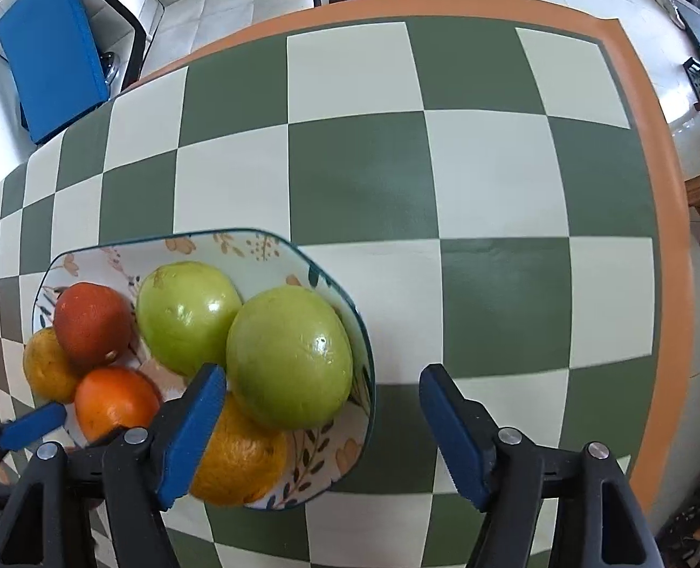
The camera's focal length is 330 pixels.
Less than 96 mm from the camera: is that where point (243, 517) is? no
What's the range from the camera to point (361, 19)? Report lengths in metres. 0.173 m
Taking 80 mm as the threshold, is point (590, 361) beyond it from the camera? yes
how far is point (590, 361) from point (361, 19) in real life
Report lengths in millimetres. 263 mm
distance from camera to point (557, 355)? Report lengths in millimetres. 162 mm
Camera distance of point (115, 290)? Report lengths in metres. 0.187 m
